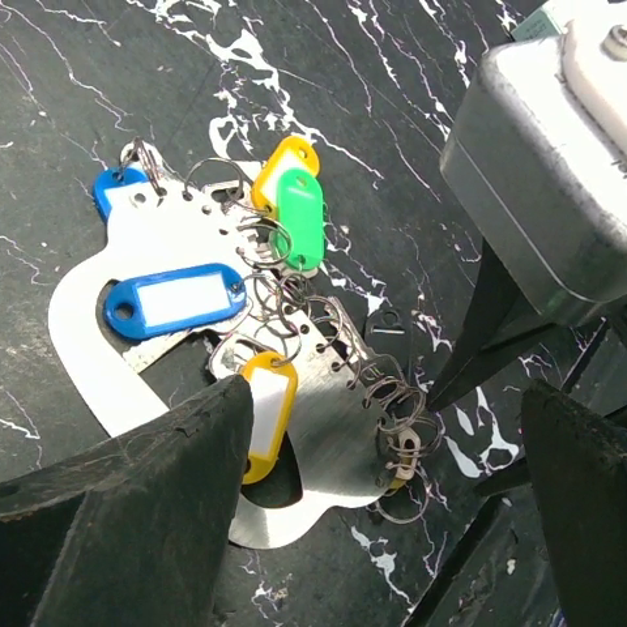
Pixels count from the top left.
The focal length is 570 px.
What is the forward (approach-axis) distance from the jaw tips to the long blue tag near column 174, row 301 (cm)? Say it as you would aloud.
five centimetres
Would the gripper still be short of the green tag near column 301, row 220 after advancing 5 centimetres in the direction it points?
yes
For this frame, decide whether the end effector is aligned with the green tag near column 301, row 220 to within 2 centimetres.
no
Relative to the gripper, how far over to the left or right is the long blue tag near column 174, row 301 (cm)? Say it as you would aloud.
left seven centimetres
